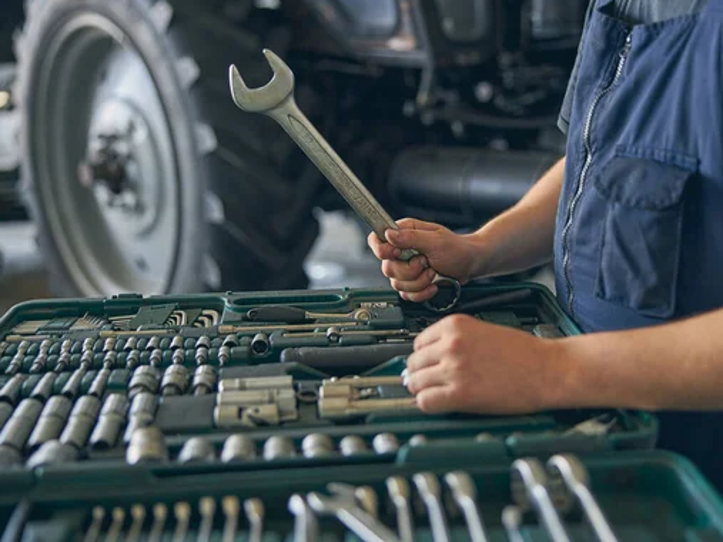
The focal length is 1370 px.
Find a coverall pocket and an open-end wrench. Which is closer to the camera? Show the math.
Coverall pocket: at (642, 228), depth ≈ 123.5 cm
Open-end wrench: at (321, 154), depth ≈ 136.9 cm
Compare the depths: 123.5 < 136.9
Answer: coverall pocket
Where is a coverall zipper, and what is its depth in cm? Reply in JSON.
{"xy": [585, 169], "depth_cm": 132.7}
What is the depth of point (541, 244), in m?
1.522
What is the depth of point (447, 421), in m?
1.204
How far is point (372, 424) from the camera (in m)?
1.214
